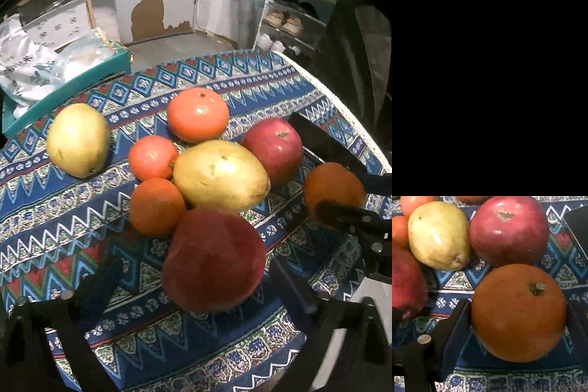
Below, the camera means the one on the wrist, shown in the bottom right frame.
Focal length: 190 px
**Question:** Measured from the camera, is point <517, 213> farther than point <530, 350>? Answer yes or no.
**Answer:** yes

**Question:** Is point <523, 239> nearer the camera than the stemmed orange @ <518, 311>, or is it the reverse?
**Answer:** the stemmed orange @ <518, 311>

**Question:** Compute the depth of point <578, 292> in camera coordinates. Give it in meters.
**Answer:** 0.166 metres

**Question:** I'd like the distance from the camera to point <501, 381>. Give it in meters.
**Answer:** 0.149 metres

